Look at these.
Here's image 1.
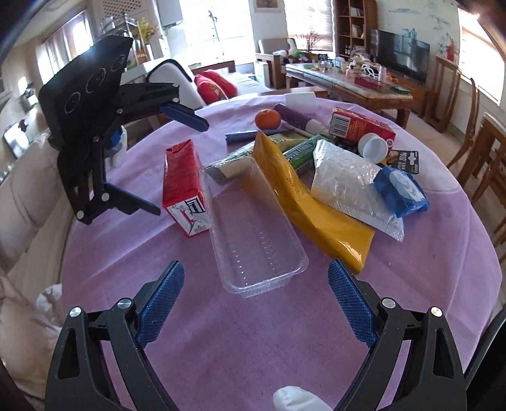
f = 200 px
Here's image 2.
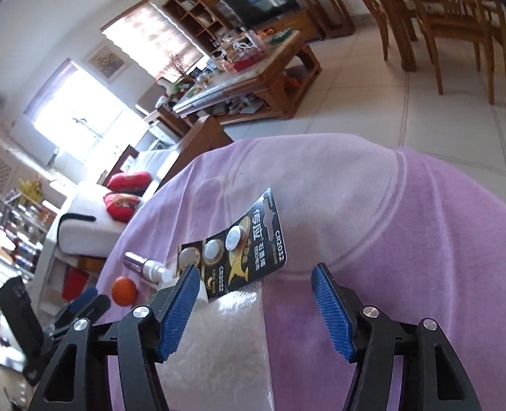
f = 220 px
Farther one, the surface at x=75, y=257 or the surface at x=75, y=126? the surface at x=75, y=126
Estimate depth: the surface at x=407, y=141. 878 millimetres
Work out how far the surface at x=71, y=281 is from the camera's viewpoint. 768 millimetres
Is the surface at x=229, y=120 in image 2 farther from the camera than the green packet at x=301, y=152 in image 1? yes
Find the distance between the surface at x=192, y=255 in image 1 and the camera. 167 millimetres
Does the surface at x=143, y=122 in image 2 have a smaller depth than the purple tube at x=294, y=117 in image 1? no
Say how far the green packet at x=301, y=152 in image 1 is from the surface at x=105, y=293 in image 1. 262 millimetres
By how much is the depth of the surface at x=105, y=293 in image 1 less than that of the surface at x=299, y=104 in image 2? 1427 millimetres
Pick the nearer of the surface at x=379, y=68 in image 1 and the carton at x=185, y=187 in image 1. the carton at x=185, y=187 in image 1
